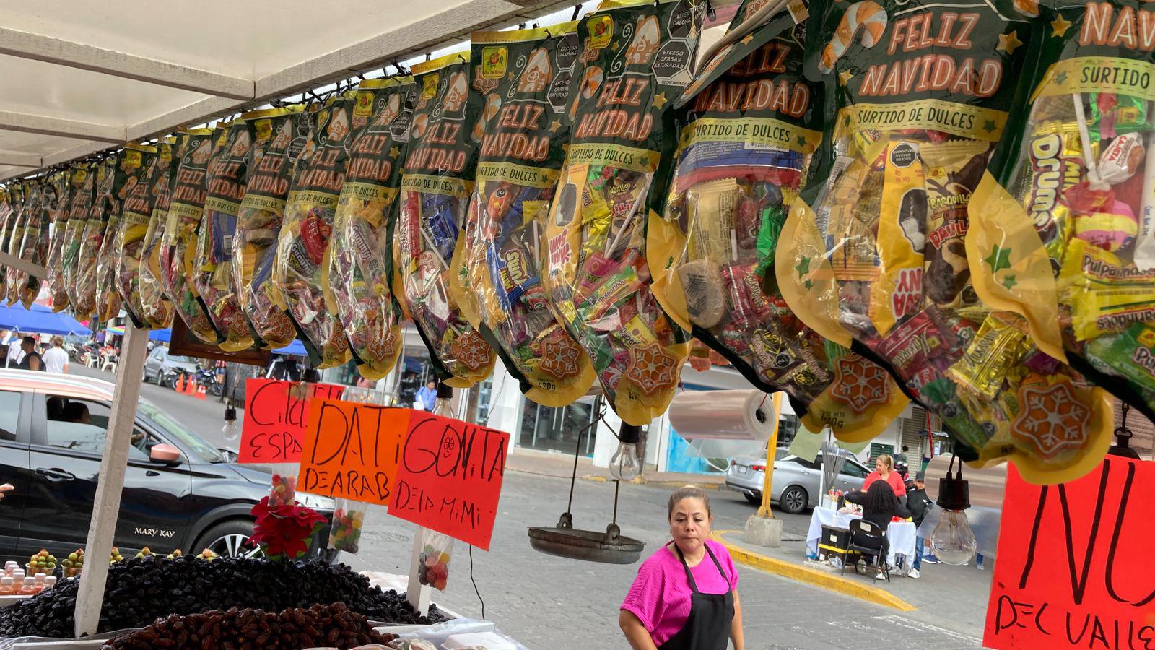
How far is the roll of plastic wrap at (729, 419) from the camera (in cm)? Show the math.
Endpoints: (667, 412), (776, 416)
Actual size ≈ 35.2 cm
Size in pixels = √((776 - 667)² + (416 - 412)²) = 109 px
Focal length ≈ 870 px
Distance from the camera = focal length · actual size / size in pixels = 870 · 35.2 / 109 = 281.0 cm
